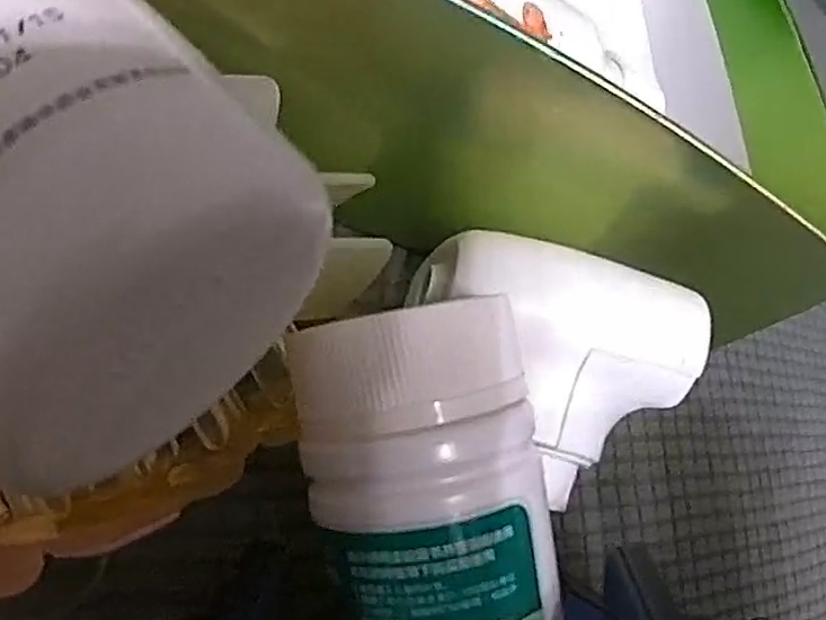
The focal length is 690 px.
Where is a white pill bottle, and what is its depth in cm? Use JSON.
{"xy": [418, 452], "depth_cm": 9.1}
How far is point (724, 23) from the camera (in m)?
0.231
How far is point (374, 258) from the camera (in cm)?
13.3
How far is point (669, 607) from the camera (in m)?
0.096
